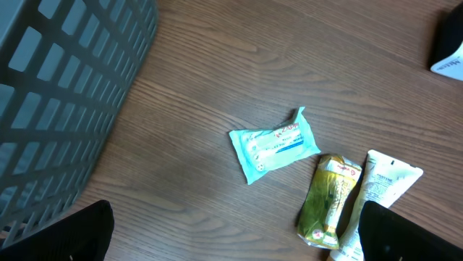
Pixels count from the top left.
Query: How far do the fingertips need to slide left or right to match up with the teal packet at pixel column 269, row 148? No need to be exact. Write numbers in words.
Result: right by fifty-four millimetres
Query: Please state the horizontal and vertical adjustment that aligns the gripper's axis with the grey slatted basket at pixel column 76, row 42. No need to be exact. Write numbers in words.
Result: left by one hundred nineteen millimetres / up by fifty-five millimetres
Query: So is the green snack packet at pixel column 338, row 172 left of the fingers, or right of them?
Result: right
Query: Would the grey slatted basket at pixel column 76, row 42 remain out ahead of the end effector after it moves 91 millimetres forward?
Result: yes
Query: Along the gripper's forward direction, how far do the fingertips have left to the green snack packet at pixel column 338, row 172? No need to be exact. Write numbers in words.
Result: two hundred twelve millimetres
